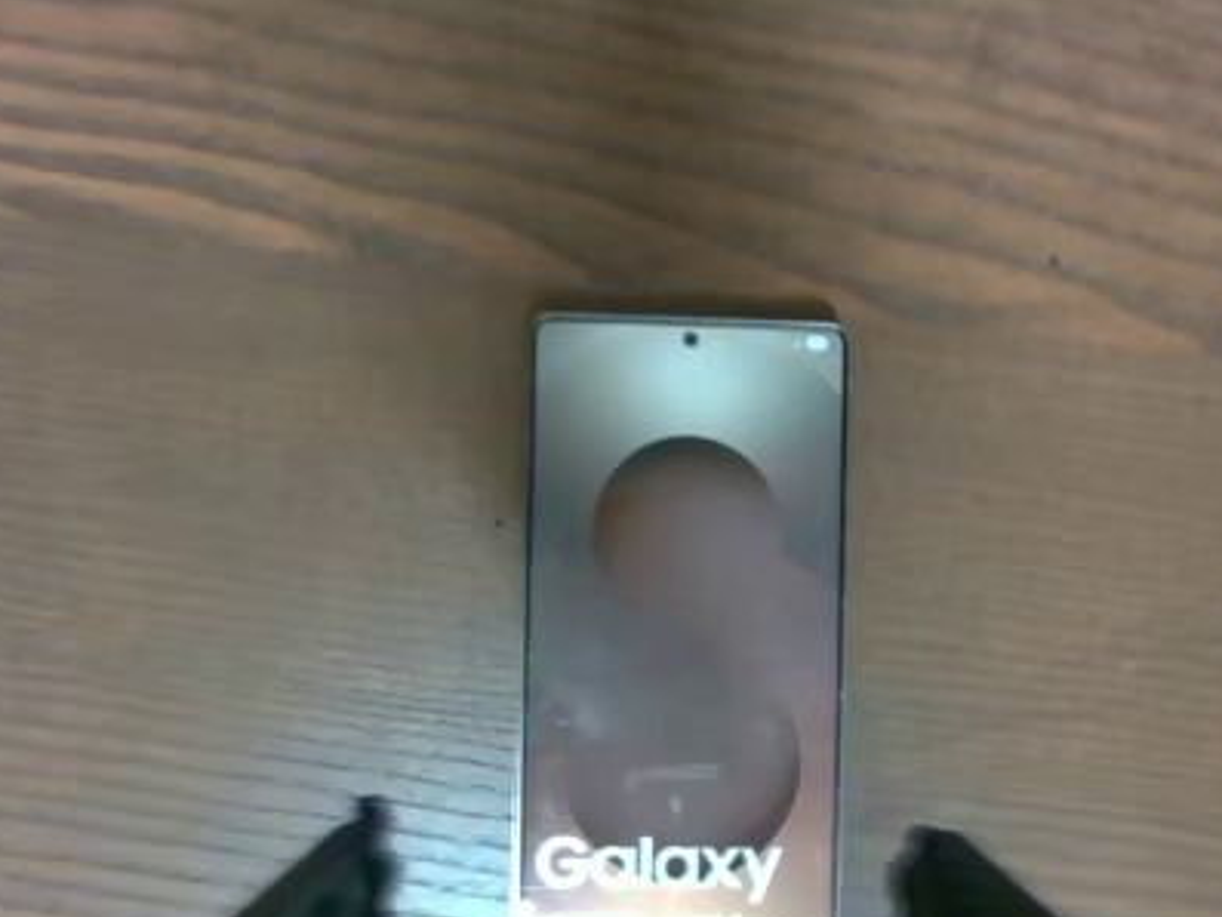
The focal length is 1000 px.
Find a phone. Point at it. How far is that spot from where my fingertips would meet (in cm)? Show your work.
Where the fingertips would meet: pixel (665, 884), depth ~ 9.5 cm
Phone: pixel (684, 543), depth ~ 24.1 cm
Forward = object depth - fingertip depth = 24.1 - 9.5 = 14.6 cm
Right of the fingertips ~ 0.3 cm
Down from the fingertips ~ -3.1 cm
Total distance = sqrt(forward**2 + right**2 + down**2) = sqrt(14.6**2 + 0.3**2 + (-3.1)**2) = 14.9 cm
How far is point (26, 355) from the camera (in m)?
0.23
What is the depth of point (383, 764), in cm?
23.9
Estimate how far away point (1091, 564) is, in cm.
25.6
